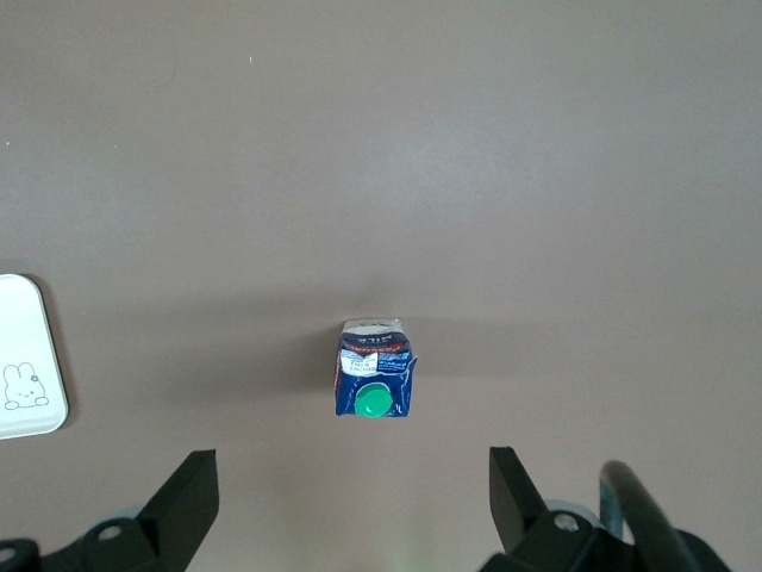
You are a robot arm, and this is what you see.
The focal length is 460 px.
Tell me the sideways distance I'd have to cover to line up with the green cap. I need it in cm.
0.5cm right
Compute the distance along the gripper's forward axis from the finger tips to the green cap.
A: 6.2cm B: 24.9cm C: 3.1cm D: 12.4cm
B
